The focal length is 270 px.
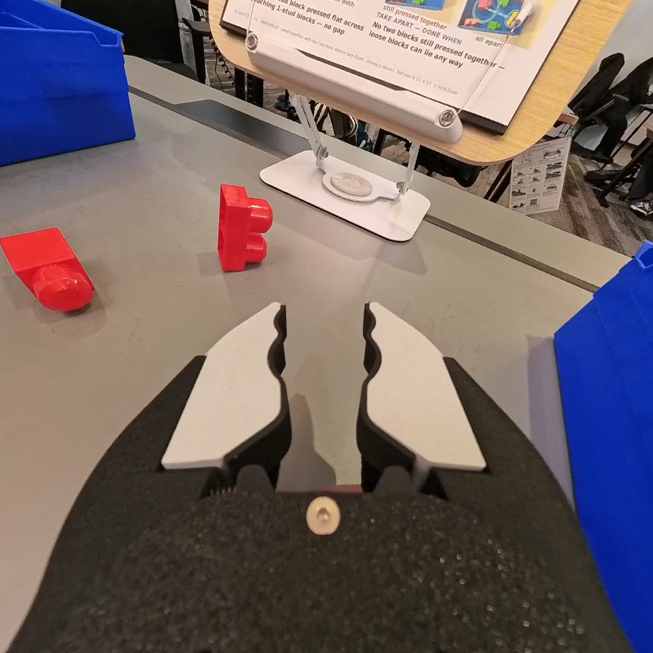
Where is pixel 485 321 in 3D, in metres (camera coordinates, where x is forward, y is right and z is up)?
(0.278, 0.161, 0.005)

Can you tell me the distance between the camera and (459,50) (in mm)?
221

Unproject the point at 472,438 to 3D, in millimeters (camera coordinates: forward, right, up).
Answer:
(67, 36, -27)

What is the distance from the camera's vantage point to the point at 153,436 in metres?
0.067

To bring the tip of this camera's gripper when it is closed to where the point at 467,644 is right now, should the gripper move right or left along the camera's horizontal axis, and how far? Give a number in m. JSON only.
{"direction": "right", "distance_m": 0.019}

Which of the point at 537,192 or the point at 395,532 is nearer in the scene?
the point at 395,532

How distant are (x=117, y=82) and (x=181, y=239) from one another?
0.762 feet

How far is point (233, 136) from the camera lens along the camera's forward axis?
44.5 centimetres

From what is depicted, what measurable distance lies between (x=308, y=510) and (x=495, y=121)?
300 millimetres

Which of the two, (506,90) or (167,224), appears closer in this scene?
(506,90)

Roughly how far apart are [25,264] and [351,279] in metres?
0.240

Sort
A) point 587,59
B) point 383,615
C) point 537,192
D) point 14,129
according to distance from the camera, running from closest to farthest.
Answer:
point 383,615, point 587,59, point 14,129, point 537,192

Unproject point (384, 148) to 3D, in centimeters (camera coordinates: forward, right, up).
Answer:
(282.6, 60.2, 183.7)

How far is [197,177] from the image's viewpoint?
1.123 ft

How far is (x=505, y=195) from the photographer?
8.086 ft

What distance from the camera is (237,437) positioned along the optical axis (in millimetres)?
67

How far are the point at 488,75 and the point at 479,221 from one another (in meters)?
0.237

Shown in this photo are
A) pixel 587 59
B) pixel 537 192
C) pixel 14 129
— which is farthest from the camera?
pixel 537 192

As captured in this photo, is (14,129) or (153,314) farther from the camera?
(14,129)

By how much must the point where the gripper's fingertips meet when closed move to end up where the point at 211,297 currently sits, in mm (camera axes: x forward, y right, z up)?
(83, -95, 14)

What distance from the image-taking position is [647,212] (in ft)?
9.988

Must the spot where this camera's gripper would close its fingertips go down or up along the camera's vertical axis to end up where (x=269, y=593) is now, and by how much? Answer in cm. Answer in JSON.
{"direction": "down", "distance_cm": 4.9}

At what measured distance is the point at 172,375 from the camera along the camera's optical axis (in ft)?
0.587

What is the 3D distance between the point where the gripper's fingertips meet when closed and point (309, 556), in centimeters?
11.0

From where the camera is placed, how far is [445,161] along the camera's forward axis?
1.373 m

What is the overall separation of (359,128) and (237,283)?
2281 millimetres

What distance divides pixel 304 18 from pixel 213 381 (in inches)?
13.24
